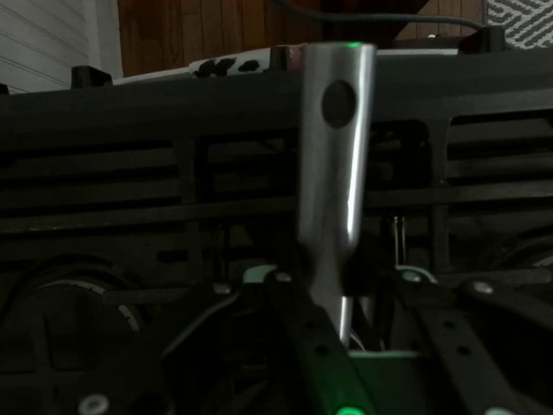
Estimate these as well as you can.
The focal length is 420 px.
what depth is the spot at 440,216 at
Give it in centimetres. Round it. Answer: Estimated at 25 cm.
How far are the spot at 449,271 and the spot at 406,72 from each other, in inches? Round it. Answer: It comes to 5 in.
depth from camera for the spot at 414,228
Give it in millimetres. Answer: 281 mm.
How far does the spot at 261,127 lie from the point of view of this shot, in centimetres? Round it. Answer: I'd estimate 24 cm.
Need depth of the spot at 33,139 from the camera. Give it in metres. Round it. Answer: It's 0.25 m away.
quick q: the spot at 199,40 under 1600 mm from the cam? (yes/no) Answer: Yes.
